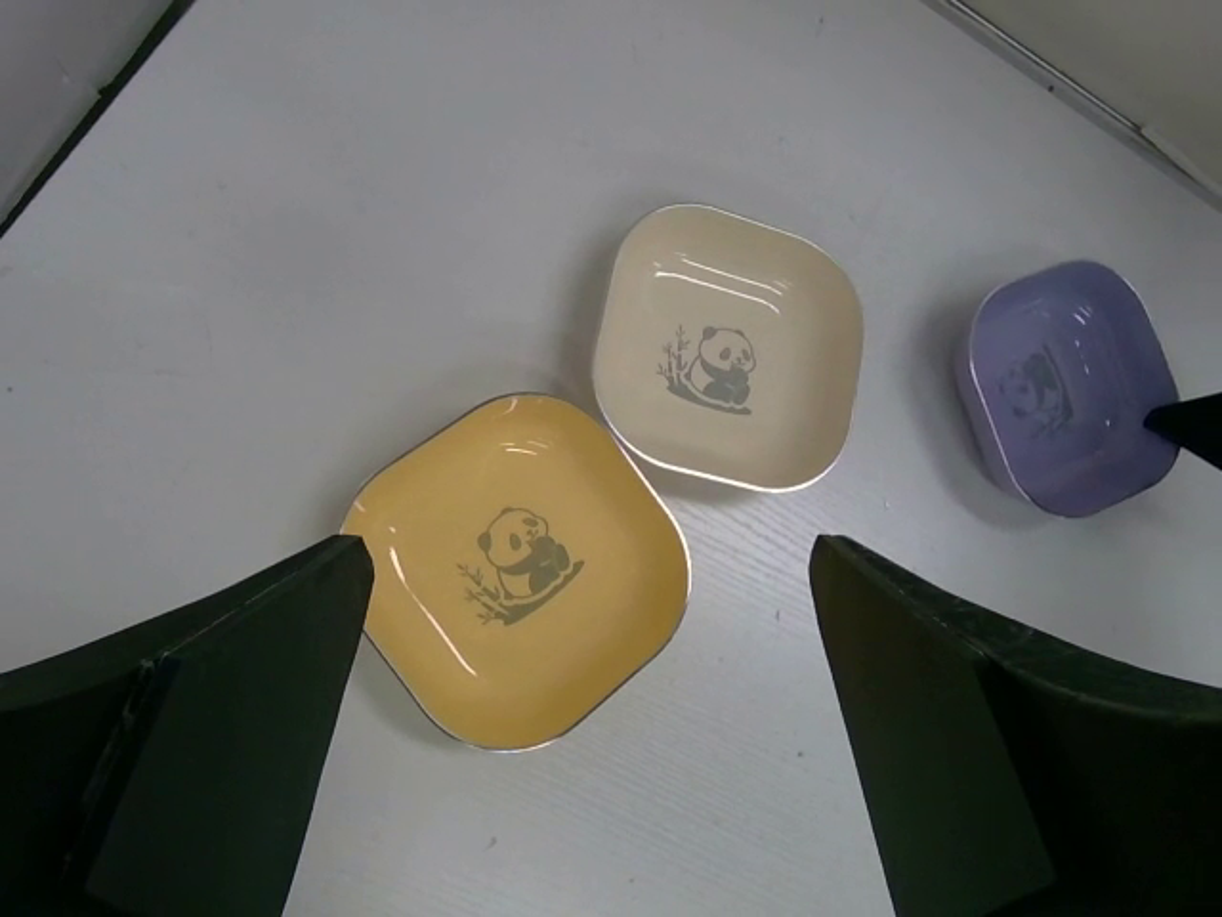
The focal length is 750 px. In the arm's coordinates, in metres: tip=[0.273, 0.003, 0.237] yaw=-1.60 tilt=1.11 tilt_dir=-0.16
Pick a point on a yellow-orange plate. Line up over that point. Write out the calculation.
Yellow-orange plate: pixel (516, 574)
Going straight down, the gripper lands at: (489, 595)
Offset right in the picture ≈ 0.013 m
Offset up in the picture ≈ 0.009 m
Picture right, in the arm's axes = (cos(yaw), sin(yaw)) = (cos(-1.60), sin(-1.60)) = (-0.029, -1.000)
Picture up, in the arm's axes = (-sin(yaw), cos(yaw)) = (1.000, -0.029)
Move = offset right · picture right + offset up · picture up = 0.013 · (-0.029, -1.000) + 0.009 · (1.000, -0.029) = (0.009, -0.013) m
Target = tip + move = (0.273, 0.003) + (0.009, -0.013) = (0.282, -0.010) m
Length of the move = √(0.009² + (-0.013)²) = 0.016 m
Lined up to begin with (within 0.02 m)? 0.016 < 0.02, so yes
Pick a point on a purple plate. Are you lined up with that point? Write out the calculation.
Purple plate: pixel (1070, 392)
Going straight down, the gripper lands at: (489, 595)
Offset right in the picture ≈ 0.353 m
Offset up in the picture ≈ 0.122 m
Picture right, in the arm's axes = (cos(yaw), sin(yaw)) = (cos(-1.60), sin(-1.60)) = (-0.029, -1.000)
Picture up, in the arm's axes = (-sin(yaw), cos(yaw)) = (1.000, -0.029)
Move = offset right · picture right + offset up · picture up = 0.353 · (-0.029, -1.000) + 0.122 · (1.000, -0.029) = (0.112, -0.357) m
Target = tip + move = (0.273, 0.003) + (0.112, -0.357) = (0.385, -0.354) m
Length of the move = √(0.112² + (-0.357)²) = 0.374 m
Lined up (within 0.02 m)? 0.374 ≥ 0.02, so no
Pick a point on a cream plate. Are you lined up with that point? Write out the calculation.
Cream plate: pixel (726, 344)
Going straight down, the gripper lands at: (489, 595)
Offset right in the picture ≈ 0.126 m
Offset up in the picture ≈ 0.136 m
Picture right, in the arm's axes = (cos(yaw), sin(yaw)) = (cos(-1.60), sin(-1.60)) = (-0.029, -1.000)
Picture up, in the arm's axes = (-sin(yaw), cos(yaw)) = (1.000, -0.029)
Move = offset right · picture right + offset up · picture up = 0.126 · (-0.029, -1.000) + 0.136 · (1.000, -0.029) = (0.132, -0.130) m
Target = tip + move = (0.273, 0.003) + (0.132, -0.130) = (0.405, -0.127) m
Length of the move = √(0.132² + (-0.130)²) = 0.185 m
Lined up (within 0.02 m)? 0.185 ≥ 0.02, so no
